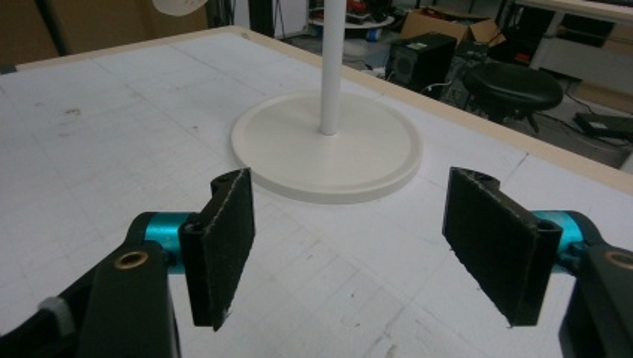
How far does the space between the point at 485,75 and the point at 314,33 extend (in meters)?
1.73

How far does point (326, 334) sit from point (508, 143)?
0.32m

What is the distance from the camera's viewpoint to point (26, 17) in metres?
1.43

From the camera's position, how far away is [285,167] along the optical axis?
0.30 m

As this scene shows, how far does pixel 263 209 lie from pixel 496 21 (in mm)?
2577

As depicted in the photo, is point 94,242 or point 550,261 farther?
point 94,242

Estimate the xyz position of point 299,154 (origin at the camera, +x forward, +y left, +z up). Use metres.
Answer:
(0.321, 0.016, 0.025)

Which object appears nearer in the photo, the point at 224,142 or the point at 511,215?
the point at 511,215

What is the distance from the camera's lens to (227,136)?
0.36 metres

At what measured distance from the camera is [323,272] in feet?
0.75

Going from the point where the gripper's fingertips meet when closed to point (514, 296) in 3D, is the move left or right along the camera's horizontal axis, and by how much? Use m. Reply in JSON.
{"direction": "right", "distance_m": 0.036}

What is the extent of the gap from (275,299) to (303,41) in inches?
96.00

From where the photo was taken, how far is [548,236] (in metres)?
0.07

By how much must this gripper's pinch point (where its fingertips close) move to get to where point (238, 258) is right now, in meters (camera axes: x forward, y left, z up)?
(-0.022, 0.030, -0.014)

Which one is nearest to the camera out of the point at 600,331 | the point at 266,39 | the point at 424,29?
the point at 600,331

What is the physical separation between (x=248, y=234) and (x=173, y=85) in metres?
0.43

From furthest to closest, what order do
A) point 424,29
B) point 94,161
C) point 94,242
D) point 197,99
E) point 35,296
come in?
point 424,29 > point 197,99 > point 94,161 > point 94,242 > point 35,296

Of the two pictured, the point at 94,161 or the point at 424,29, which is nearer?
the point at 94,161

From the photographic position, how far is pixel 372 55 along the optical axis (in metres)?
2.31

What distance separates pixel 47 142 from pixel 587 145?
207.5 cm

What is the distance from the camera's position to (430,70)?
1607 millimetres

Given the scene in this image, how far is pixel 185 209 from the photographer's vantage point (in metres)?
0.27

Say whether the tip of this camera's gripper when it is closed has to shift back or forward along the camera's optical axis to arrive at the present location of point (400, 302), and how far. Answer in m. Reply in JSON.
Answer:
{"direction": "forward", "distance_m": 0.101}

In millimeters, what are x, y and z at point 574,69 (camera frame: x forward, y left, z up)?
(1896, -1527, 652)

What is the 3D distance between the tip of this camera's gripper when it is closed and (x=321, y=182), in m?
0.17

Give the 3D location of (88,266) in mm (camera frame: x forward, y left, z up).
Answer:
(223, 157, -60)

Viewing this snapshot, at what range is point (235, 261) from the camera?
0.286 ft
